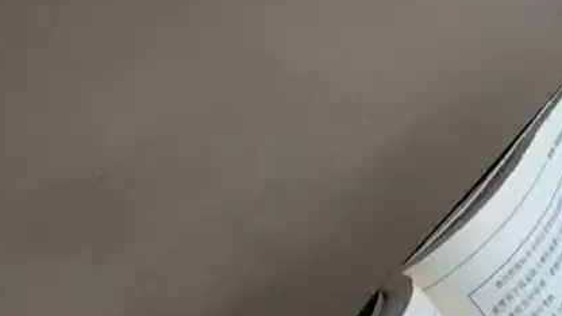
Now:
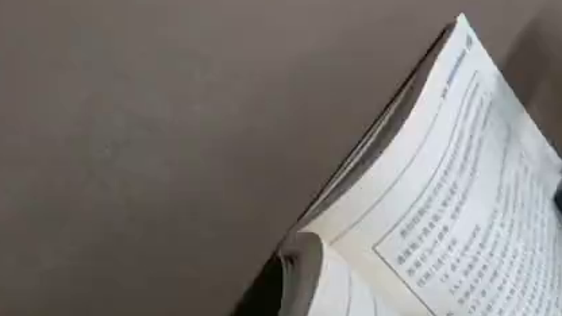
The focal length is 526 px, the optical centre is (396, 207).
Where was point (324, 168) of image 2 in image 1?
[428, 217]
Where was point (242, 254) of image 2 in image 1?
[346, 292]
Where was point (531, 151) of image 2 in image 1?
out of view
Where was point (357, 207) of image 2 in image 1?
[454, 257]
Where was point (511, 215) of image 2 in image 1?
out of view
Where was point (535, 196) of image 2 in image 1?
out of view
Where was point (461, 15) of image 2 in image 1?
out of view
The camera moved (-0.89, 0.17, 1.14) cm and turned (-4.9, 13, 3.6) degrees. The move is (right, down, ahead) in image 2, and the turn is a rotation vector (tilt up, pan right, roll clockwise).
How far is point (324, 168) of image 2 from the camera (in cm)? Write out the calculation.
Match in image 1: (428, 217)
Lens distortion: small
Corrected for the turn = (428, 217) rotated by (4.9, -13, -3.6) degrees = (307, 173)
Parallax in x = 307 - 324 = -17 px
Pixels from centre = 307 - 396 = -89 px
Depth = (focal length * move right - pixels from centre * move ahead) / parallax = (526 * (-0.89) - (-89) * 1.14) / (-17) = (-468.14 - (-101.46)) / (-17) = -366.68 / (-17) = 21.6 cm
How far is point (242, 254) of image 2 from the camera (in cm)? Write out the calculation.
Match in image 1: (346, 292)
Lens distortion: small
Corrected for the turn = (346, 292) rotated by (4.9, -13, -3.6) degrees = (226, 256)
Parallax in x = 226 - 242 = -16 px
Pixels from centre = 226 - 396 = -170 px
Depth = (focal length * move right - pixels from centre * move ahead) / parallax = (526 * (-0.89) - (-170) * 1.14) / (-16) = (-468.14 - (-193.8)) / (-16) = -274.34 / (-16) = 17.1 cm
